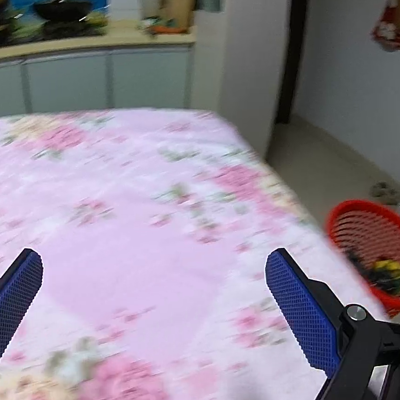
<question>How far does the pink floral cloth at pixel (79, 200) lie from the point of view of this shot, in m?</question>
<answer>0.325 m.</answer>
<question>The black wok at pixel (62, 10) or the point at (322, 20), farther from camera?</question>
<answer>The more distant is the point at (322, 20).</answer>
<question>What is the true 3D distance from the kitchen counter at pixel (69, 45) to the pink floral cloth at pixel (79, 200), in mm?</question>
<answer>approx 942 mm</answer>
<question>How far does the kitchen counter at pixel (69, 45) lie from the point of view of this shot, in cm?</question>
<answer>About 93.6 cm from the camera.</answer>
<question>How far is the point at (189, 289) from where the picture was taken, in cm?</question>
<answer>The camera is 25.3 cm from the point at (189, 289).</answer>
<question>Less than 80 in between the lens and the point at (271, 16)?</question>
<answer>yes</answer>
